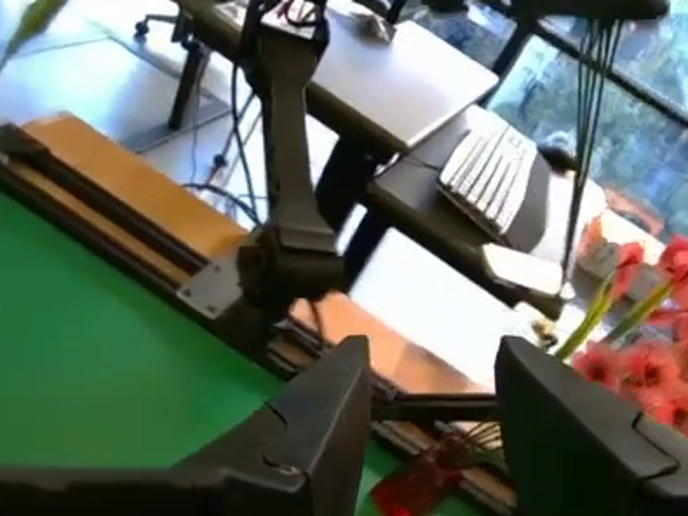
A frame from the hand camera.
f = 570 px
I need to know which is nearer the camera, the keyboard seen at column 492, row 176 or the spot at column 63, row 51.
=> The keyboard seen at column 492, row 176
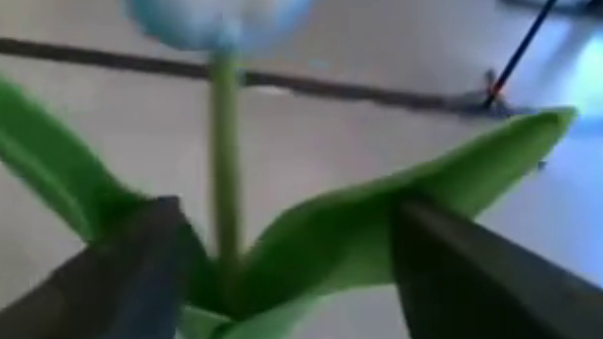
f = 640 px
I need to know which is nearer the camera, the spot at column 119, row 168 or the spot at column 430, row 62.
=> The spot at column 119, row 168
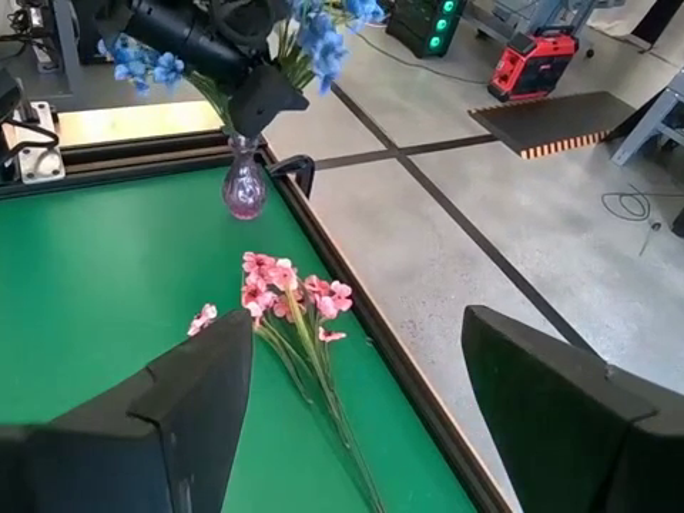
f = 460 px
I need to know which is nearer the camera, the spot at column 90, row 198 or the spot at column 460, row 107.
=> The spot at column 90, row 198
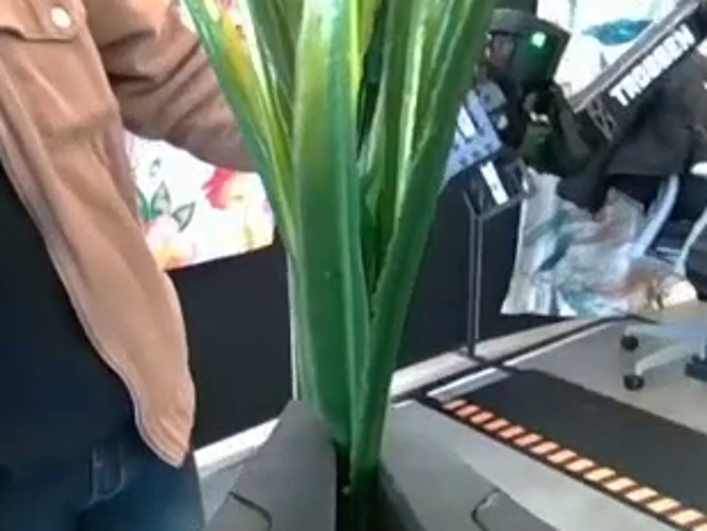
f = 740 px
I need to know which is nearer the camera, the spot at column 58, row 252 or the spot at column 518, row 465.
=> The spot at column 58, row 252
